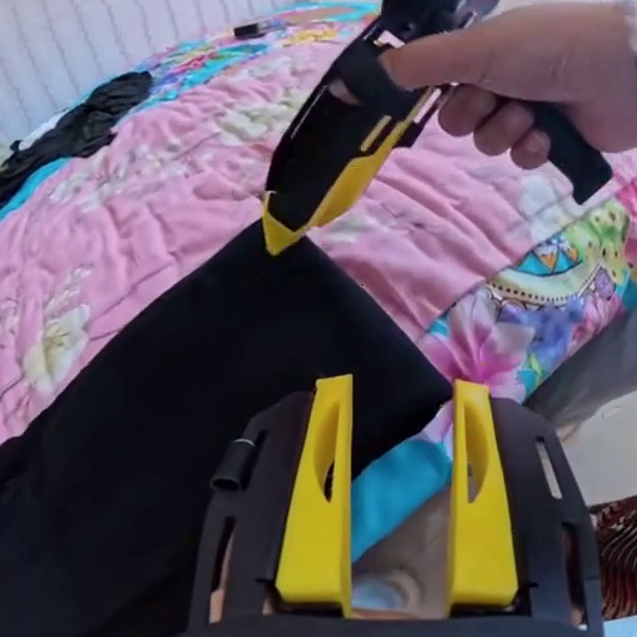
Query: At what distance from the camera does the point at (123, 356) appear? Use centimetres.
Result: 29.5
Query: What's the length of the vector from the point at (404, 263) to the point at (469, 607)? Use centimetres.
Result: 29.9
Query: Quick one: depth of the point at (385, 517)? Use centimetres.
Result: 28.3
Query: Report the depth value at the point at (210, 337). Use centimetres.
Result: 28.4
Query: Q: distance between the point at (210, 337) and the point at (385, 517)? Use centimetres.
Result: 21.8
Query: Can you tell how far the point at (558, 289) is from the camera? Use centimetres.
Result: 32.4
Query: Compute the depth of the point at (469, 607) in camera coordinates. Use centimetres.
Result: 4.8
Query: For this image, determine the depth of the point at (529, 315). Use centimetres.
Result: 31.2
